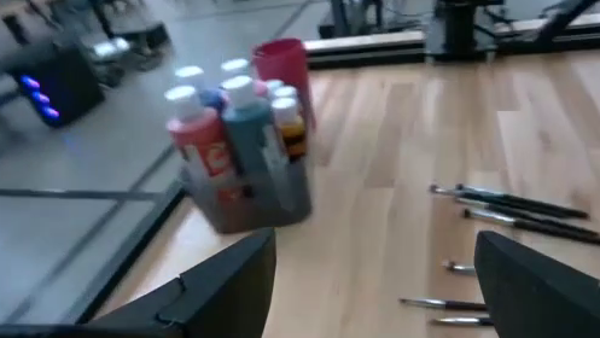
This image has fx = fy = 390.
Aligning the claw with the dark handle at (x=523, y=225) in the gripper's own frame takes 6.7 inches to the right and 4.4 inches down.
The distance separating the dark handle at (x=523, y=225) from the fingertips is 12.8 inches.
